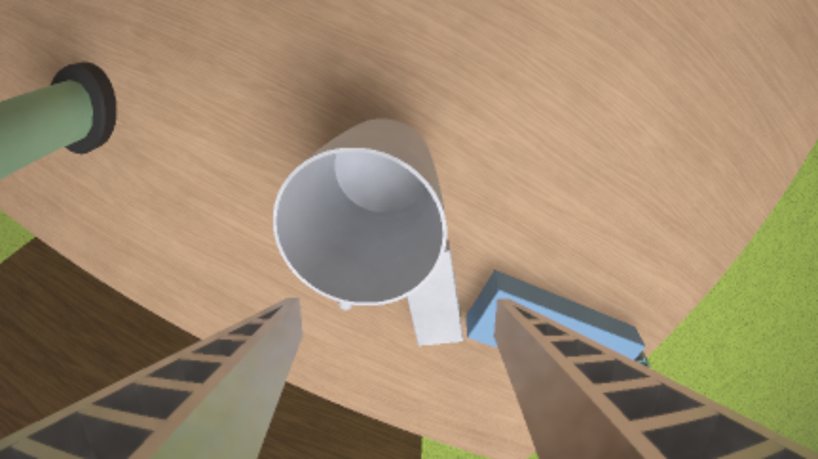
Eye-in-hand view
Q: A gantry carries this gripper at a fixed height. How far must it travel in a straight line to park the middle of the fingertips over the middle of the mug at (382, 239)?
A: 3.5 cm.
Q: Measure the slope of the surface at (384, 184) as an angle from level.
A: 0°.
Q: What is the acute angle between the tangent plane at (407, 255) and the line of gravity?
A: 4°.
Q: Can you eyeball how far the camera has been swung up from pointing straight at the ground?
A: 27°.
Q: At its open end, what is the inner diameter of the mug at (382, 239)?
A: 9.1 cm.
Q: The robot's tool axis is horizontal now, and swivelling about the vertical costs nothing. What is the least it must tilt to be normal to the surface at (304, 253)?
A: 3°.
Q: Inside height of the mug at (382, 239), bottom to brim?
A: 11.2 cm.
